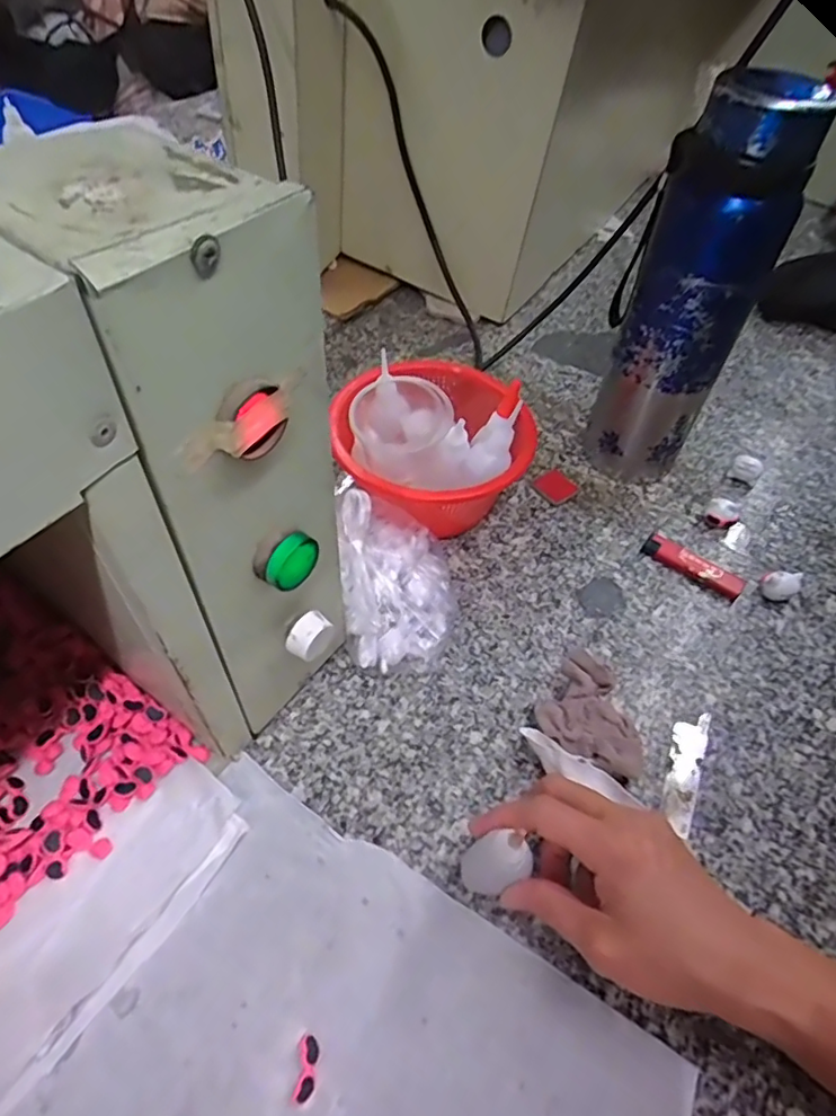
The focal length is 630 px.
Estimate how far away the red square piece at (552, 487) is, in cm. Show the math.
Endpoints: (540, 474), (570, 499)
Actual size ≈ 3.3 cm
Size in pixels = √((570 - 540)² + (499 - 474)²) = 39 px
Depth = focal length · actual size / size in pixels = 630 · 3.3 / 39 = 53.3 cm
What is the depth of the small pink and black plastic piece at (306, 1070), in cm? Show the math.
Endpoints: (311, 1034), (302, 1105)
Actual size ≈ 3.2 cm
Size in pixels = √((311 - 302)² + (1105 - 1034)²) = 72 px
Depth = focal length · actual size / size in pixels = 630 · 3.2 / 72 = 28.0 cm
